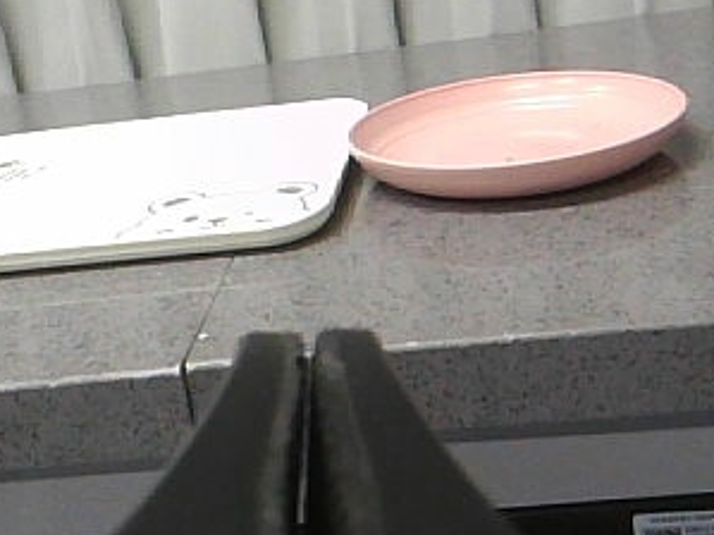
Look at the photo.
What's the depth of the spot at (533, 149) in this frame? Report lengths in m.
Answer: 0.696 metres
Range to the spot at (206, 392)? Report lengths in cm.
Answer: 50.6 centimetres
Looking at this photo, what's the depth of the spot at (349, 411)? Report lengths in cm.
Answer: 10.0 centimetres
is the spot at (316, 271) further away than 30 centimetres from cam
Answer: Yes
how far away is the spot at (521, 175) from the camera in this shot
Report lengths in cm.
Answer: 60.8 centimetres
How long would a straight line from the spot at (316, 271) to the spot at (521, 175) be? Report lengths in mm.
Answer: 118 millimetres
